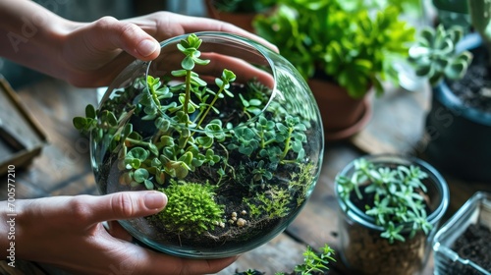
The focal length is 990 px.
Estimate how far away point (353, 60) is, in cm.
105.1
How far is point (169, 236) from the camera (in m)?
0.816
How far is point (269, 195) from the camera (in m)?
0.811
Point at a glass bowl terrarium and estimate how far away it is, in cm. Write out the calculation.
Pixel: (209, 144)
Edge pixels: (78, 117), (319, 168)
Size in pixels = √((319 − 78)² + (168 − 117)²) = 246 px
Real size ≈ 20.5 cm
Depth = focal length × real size / size in pixels = 990 × 20.5 / 246 = 82.5 cm
